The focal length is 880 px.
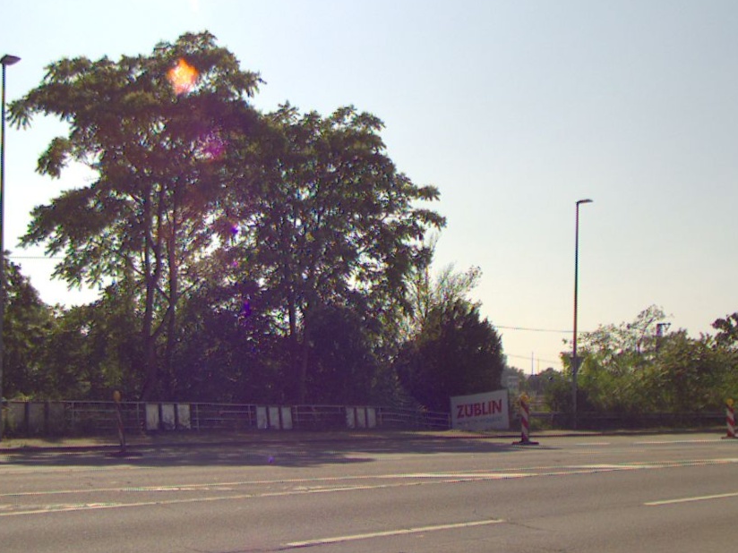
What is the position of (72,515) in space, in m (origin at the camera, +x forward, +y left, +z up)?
(8.59, 3.04, -2.35)

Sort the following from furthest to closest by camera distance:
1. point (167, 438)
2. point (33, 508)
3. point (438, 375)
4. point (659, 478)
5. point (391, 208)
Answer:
point (438, 375) > point (391, 208) > point (167, 438) > point (659, 478) > point (33, 508)

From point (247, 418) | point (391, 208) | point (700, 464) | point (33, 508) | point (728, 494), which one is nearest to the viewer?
point (33, 508)

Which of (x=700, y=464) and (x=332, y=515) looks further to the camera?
(x=700, y=464)

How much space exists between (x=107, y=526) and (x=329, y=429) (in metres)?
22.0

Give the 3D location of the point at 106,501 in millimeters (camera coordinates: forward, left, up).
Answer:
(9677, 3015, -2468)

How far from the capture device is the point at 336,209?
40.0 m

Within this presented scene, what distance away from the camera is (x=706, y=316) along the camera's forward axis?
6246 cm

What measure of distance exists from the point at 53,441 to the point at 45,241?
13555 mm

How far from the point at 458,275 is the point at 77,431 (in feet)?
73.6

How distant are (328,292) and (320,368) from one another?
149 inches

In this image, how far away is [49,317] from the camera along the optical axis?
35.7 metres

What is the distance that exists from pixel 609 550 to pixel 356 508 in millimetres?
2946

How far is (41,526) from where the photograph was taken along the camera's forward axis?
8095 millimetres

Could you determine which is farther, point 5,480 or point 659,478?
point 659,478

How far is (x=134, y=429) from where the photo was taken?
26004mm

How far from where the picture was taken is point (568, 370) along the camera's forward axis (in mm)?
42000

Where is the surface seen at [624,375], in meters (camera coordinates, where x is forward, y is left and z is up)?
(45.30, -12.49, -4.81)

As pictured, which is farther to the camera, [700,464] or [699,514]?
[700,464]

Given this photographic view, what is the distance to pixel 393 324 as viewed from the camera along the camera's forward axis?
125ft

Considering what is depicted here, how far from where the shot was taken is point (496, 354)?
157 feet

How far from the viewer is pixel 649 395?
46521 millimetres

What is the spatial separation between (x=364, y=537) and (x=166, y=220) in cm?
3025
